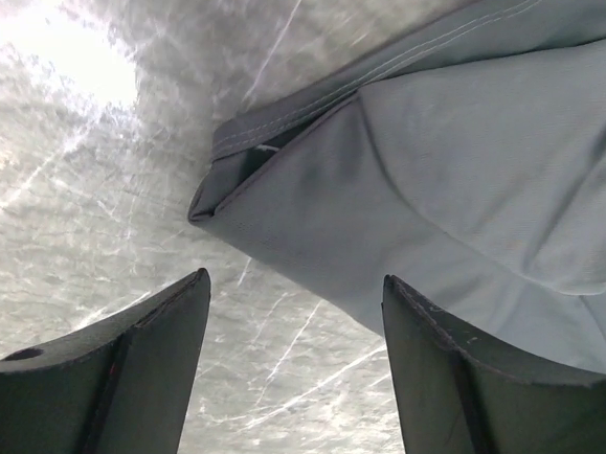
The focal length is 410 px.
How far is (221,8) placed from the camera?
0.449ft

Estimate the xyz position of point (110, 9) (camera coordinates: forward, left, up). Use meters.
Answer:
(0.131, 0.061, 0.069)

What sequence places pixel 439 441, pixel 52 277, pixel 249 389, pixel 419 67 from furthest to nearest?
pixel 249 389 > pixel 52 277 > pixel 419 67 > pixel 439 441

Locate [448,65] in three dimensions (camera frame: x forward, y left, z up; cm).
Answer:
(16.0, -5.7, 6.4)

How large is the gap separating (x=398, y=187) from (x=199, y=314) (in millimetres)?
106

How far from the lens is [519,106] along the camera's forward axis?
0.580 feet

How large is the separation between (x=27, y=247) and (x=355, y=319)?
164 millimetres

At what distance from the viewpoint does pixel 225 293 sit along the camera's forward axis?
0.675 feet

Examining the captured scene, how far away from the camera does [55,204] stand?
6.44 inches

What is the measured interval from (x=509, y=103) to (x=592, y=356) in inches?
9.42

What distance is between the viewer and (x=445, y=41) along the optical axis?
0.15 metres

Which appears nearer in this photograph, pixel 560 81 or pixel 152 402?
pixel 152 402

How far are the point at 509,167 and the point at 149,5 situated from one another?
0.17 m

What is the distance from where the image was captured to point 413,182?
0.19 meters

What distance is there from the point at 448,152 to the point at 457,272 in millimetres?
77

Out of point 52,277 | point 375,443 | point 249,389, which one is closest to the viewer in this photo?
point 52,277

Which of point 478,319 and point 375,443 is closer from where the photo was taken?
point 478,319

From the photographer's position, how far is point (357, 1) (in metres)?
0.14

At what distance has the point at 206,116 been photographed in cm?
15.6

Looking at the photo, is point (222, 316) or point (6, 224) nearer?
point (6, 224)

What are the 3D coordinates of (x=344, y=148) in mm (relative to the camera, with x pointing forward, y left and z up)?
(171, -18, 33)

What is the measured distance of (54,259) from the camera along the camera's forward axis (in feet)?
0.58
